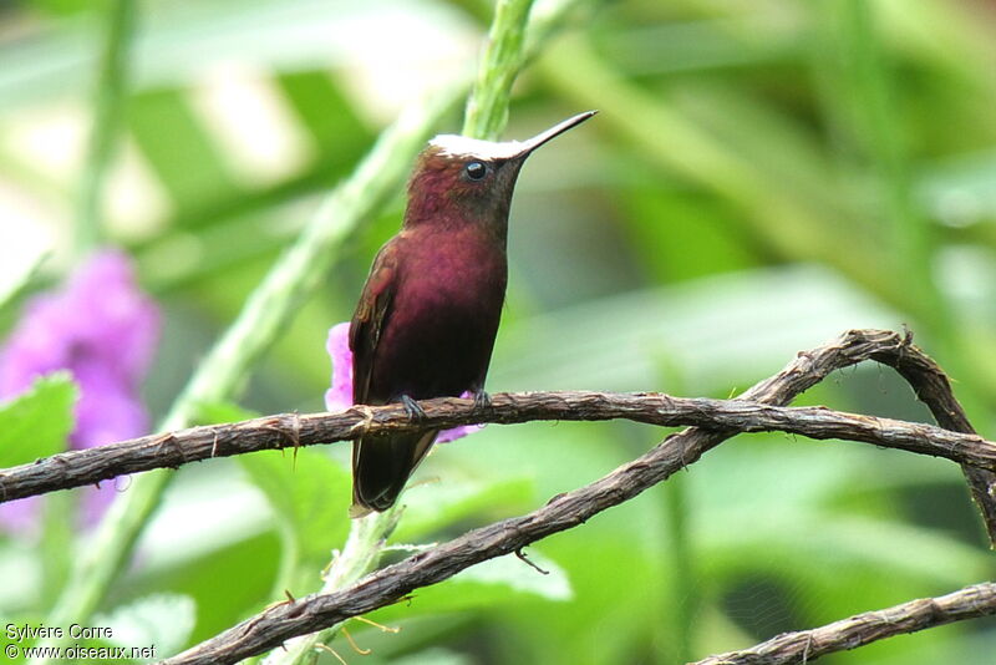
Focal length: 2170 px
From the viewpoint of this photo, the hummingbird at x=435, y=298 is 35.6 centimetres away.
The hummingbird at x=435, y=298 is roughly 2.3 centimetres across.
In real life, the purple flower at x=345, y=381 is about 2.5 centimetres long.
